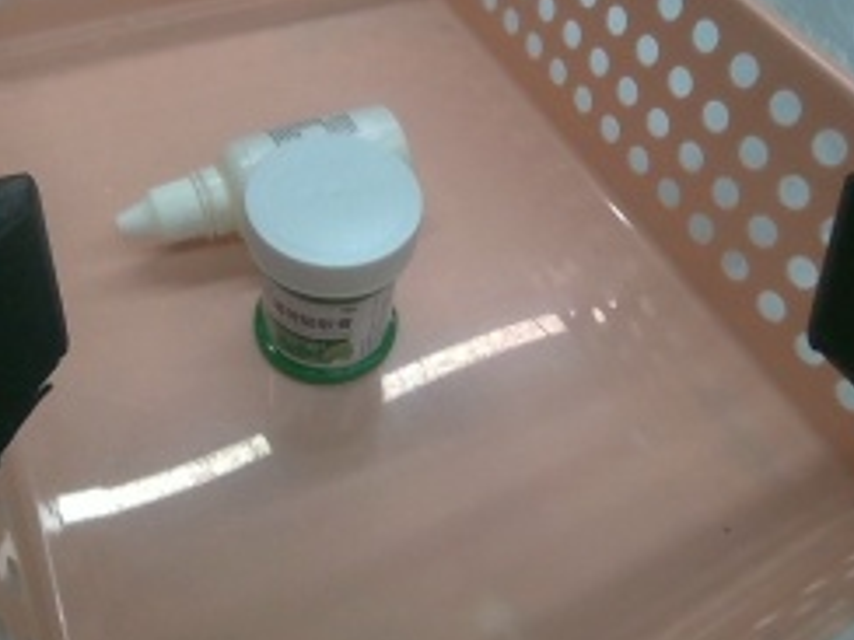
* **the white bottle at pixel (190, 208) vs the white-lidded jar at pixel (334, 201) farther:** the white bottle
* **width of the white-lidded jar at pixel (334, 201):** 3.3 cm
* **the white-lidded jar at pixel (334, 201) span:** 6.4 cm
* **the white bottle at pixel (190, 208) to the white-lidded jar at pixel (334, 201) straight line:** 5.5 cm
